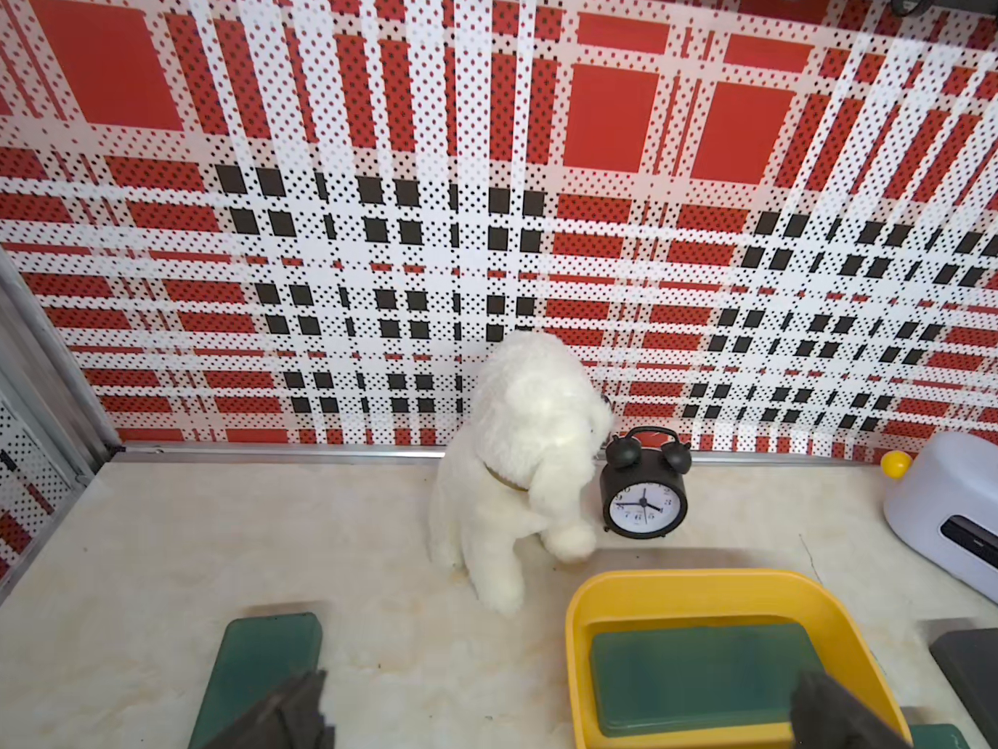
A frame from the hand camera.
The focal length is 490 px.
<question>So how long's the green case located at 692,675?</question>
<answer>around 19.6 cm</answer>
